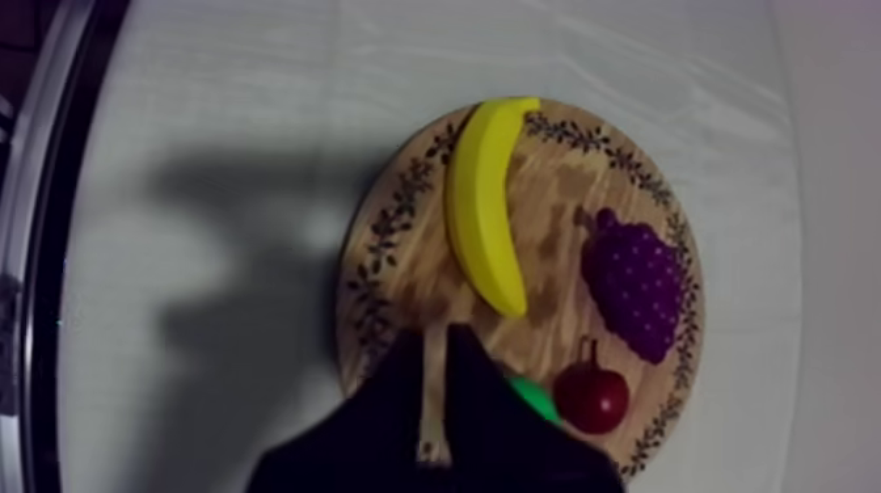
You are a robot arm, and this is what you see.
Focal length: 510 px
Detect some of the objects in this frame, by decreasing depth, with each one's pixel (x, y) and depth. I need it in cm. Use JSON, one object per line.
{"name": "purple grape bunch", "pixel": [633, 278], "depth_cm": 32.4}
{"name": "red cherry", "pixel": [590, 397], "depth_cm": 31.4}
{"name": "round wooden board", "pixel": [399, 270], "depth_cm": 30.0}
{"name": "yellow banana", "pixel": [476, 213], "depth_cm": 29.0}

